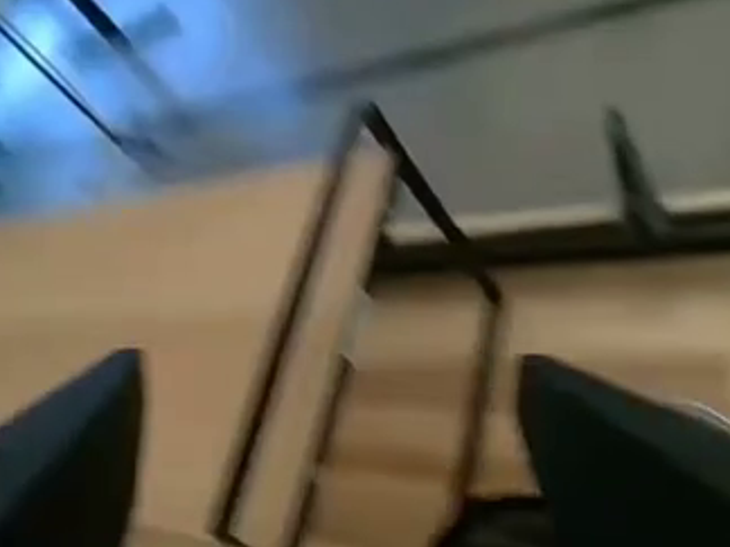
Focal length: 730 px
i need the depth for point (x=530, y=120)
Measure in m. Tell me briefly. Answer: Roughly 1.75 m from the viewpoint.
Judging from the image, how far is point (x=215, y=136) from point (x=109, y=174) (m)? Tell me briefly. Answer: Best guess: 0.48 m.
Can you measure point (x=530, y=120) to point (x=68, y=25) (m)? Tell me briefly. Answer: Just about 2.71 m.
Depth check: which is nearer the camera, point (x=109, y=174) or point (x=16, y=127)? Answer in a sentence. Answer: Point (x=109, y=174) is closer to the camera.
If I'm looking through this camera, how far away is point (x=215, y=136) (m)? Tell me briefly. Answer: Roughly 2.40 m.
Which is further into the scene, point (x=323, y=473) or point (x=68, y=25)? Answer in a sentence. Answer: I'd go with point (x=68, y=25).
